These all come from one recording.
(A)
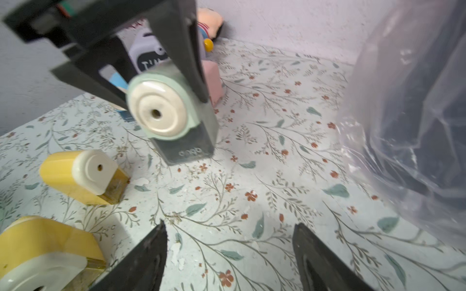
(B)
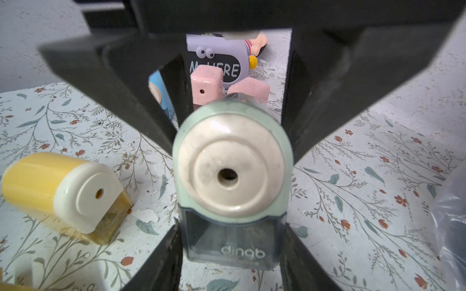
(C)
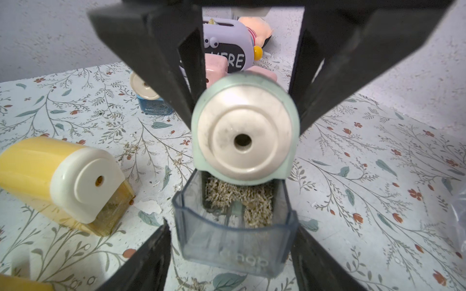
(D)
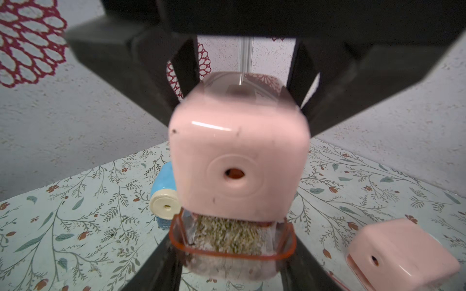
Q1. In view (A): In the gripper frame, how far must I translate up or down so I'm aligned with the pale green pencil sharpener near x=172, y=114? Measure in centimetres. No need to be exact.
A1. Up 5 centimetres.

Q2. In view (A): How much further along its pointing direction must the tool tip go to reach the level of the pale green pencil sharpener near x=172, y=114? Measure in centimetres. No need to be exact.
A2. 6 centimetres.

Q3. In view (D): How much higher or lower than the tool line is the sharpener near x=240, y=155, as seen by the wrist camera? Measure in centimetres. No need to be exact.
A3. Up 6 centimetres.

